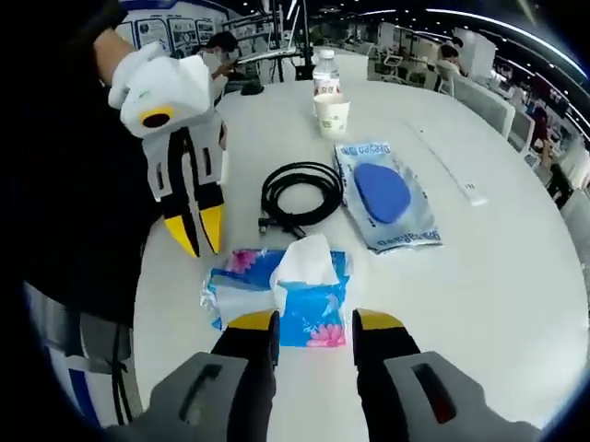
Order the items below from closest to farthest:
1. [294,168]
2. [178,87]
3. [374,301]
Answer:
[178,87]
[374,301]
[294,168]

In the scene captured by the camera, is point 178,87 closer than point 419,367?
No

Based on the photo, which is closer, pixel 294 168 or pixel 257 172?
pixel 294 168

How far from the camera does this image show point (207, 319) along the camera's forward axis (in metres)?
0.187

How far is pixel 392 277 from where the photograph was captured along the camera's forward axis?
21.2 cm

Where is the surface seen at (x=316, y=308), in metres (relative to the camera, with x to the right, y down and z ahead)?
(0.004, 0.072, 0.158)

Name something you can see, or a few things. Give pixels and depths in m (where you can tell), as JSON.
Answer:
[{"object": "coiled black cable", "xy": [300, 195]}, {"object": "paper cup", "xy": [333, 115], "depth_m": 0.324}, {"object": "round white table", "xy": [516, 276]}, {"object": "plastic bottle", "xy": [325, 67], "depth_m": 0.313}, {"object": "flat clear packet", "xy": [385, 195]}, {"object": "blue tissue pack", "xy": [277, 296]}]

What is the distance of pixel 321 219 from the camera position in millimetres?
245

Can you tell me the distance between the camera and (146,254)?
233mm

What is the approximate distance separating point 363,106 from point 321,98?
0.213 meters

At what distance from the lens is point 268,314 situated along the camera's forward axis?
95 mm

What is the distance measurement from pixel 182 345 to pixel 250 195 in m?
0.237

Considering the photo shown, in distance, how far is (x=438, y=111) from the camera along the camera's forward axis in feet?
1.714

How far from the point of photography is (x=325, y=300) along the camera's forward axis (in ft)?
0.516

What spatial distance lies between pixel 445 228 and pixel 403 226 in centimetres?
8.2

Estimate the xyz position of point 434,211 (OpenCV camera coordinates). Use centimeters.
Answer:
(19.3, -2.1, 26.5)

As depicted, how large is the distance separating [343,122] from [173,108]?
32.0 cm

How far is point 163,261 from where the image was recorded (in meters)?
0.227
